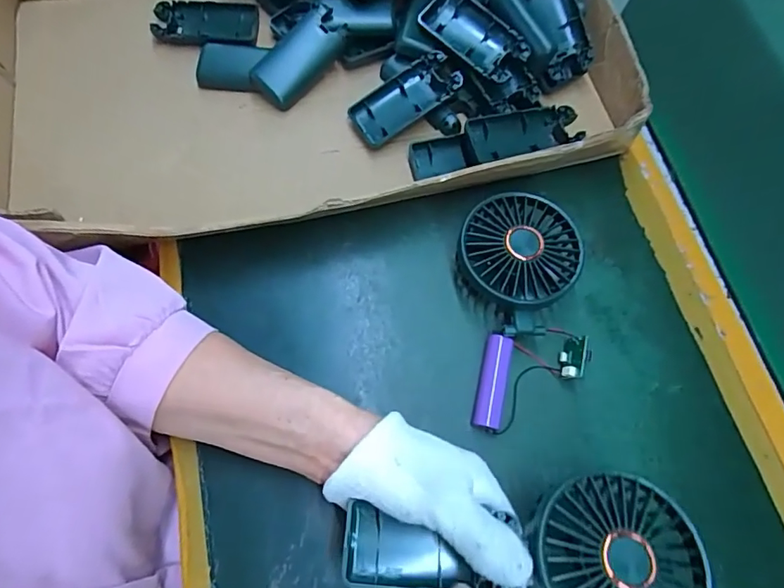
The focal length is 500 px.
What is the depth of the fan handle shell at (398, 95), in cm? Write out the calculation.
Edge pixels: (358, 135), (453, 68)
Real size ≈ 10.0 cm
Size in the image = √((453 − 358)² + (135 − 68)²) = 116 px
Depth = focal length × real size / size in the image = 500 × 10.0 / 116 = 43.1 cm
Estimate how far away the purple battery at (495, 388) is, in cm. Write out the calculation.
Edge pixels: (500, 333), (485, 430)
Real size ≈ 6.9 cm
Size in the image = √((500 − 485)² + (430 − 333)²) = 98 px
Depth = focal length × real size / size in the image = 500 × 6.9 / 98 = 35.2 cm
